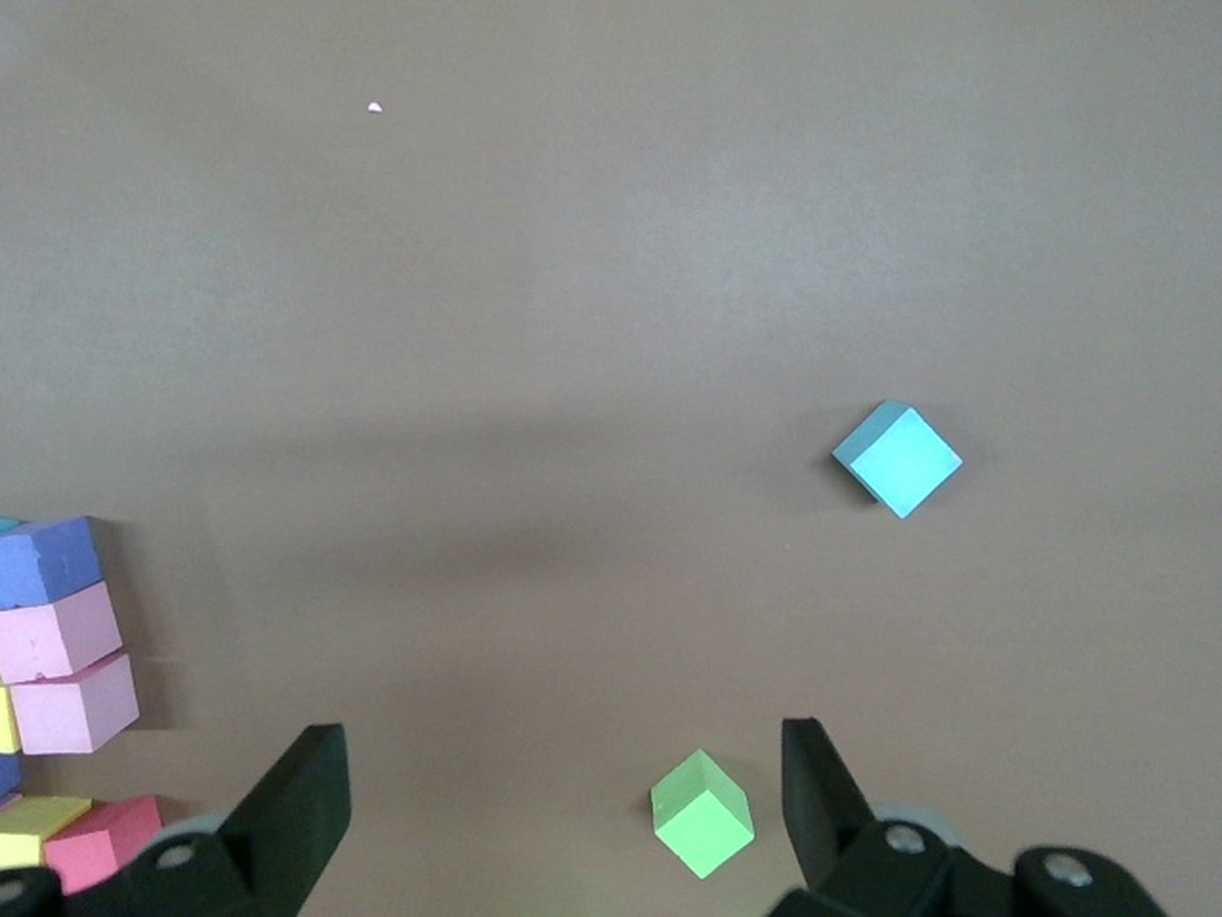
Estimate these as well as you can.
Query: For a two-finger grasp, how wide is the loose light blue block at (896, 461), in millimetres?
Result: 74 millimetres
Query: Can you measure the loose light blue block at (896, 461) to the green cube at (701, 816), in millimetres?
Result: Around 325 millimetres.
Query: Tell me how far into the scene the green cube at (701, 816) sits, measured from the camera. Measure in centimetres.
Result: That's 59.9 centimetres.
